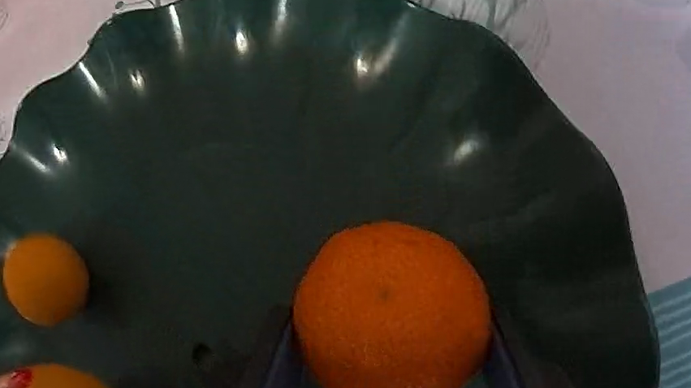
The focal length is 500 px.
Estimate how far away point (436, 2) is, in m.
0.165
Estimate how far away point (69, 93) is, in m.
0.155
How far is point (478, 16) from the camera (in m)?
0.161
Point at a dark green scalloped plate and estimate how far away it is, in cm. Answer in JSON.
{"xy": [218, 131], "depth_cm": 15.4}
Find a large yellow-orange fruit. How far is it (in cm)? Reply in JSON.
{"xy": [390, 306], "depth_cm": 10.0}
